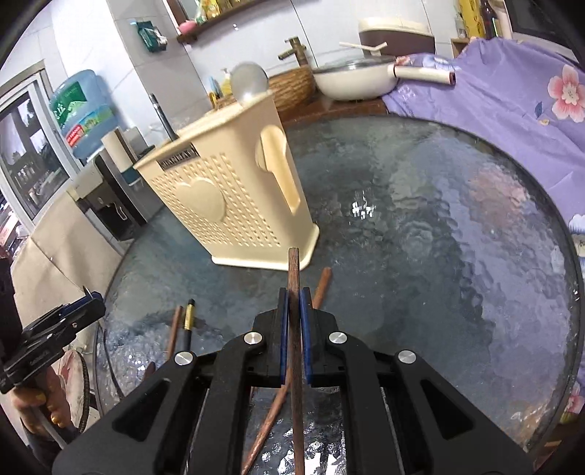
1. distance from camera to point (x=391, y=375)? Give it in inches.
Estimated at 2.4 inches.
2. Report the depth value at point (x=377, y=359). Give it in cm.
It's about 6.8 centimetres away.
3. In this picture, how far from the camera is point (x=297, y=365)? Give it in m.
About 0.110 metres from the camera.
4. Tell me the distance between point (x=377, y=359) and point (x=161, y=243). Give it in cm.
Just about 41.8 centimetres.
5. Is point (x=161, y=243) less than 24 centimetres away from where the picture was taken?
No
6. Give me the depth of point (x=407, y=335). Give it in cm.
Approximately 14.2 centimetres.
